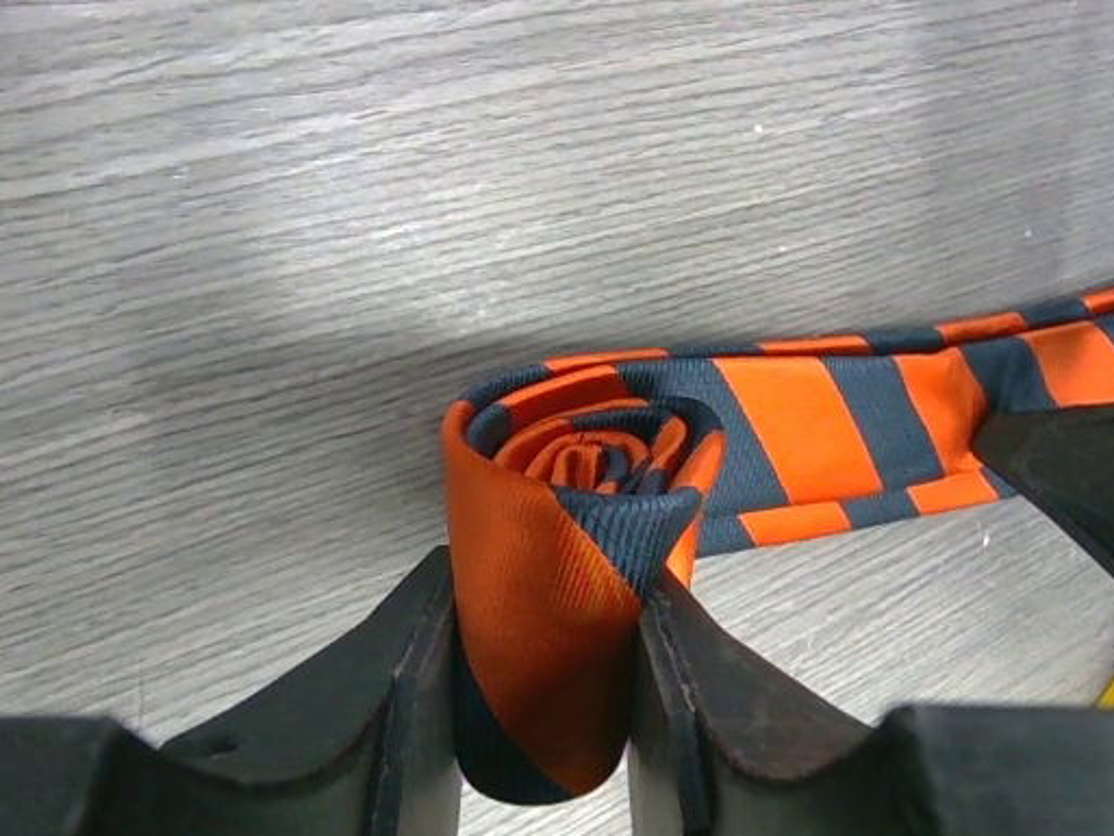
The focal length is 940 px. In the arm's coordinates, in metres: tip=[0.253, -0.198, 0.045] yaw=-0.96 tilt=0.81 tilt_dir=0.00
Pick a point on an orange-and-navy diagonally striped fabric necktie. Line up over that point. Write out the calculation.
Orange-and-navy diagonally striped fabric necktie: at (641, 461)
Spot straight below the gripper: (449, 517)
Error right in the picture ≈ 0.012 m
Error up in the picture ≈ 0.019 m
Picture right, in the arm's axes = (cos(yaw), sin(yaw)) = (cos(-0.96), sin(-0.96)) = (0.574, -0.819)
Picture up, in the arm's axes = (-sin(yaw), cos(yaw)) = (0.819, 0.574)
Move = error right · picture right + error up · picture up = 0.012 · (0.574, -0.819) + 0.019 · (0.819, 0.574) = (0.022, 0.001) m
Goal = tip + move = (0.253, -0.198) + (0.022, 0.001) = (0.275, -0.197) m
Length of the move = √(0.022² + 0.001²) = 0.022 m
Lined up already (within 0.02 m)? 0.022 ≥ 0.02, so no
